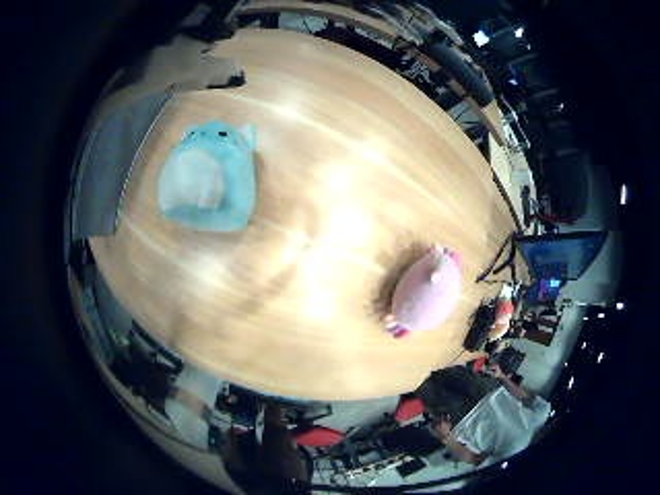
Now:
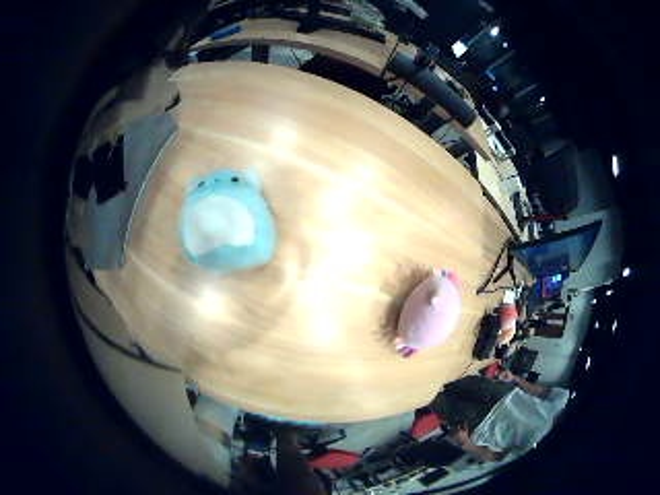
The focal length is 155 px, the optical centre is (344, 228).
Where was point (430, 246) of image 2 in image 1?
[433, 223]
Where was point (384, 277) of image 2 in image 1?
[381, 249]
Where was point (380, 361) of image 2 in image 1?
[370, 339]
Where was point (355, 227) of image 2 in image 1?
[355, 193]
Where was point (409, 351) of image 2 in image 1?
[401, 331]
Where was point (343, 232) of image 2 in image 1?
[341, 196]
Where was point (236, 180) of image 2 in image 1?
[224, 134]
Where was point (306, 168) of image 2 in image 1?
[306, 126]
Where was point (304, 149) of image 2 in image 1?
[305, 108]
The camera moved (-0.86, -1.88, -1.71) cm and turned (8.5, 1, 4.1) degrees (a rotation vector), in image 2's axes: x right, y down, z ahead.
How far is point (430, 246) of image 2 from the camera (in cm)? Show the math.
In image 1: (433, 223)
Lens distortion: too large to triangulate
Depth: about 30.3 cm
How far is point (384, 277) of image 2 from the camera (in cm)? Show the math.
In image 1: (381, 249)
Lens distortion: small
Corrected for the turn = (381, 249) rotated by (-8.5, -1, -4.1) degrees = (382, 270)
Shift in y = 270 - 277 = -7 px, too small to triangulate
Depth: about 26.0 cm
